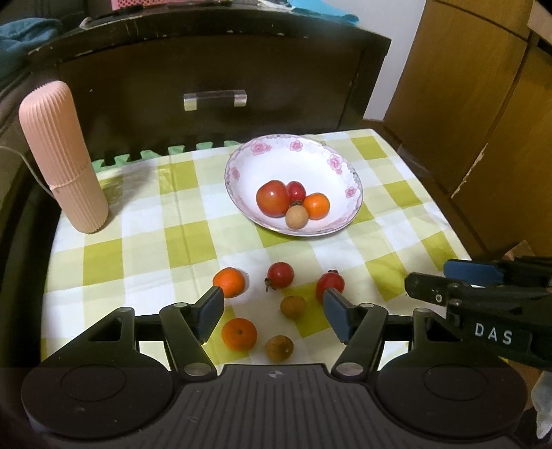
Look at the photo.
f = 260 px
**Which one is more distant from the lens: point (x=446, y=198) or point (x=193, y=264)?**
point (x=446, y=198)

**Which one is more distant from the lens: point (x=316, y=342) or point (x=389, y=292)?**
point (x=389, y=292)

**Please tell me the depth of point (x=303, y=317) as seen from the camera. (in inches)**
10.3 in

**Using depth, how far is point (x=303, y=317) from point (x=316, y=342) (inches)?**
1.2 in

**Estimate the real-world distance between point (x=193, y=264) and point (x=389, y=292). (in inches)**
9.3 in

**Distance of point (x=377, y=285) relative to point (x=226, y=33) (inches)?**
14.8 in

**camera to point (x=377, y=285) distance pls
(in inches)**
11.6 in

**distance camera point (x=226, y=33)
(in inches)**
10.1 in

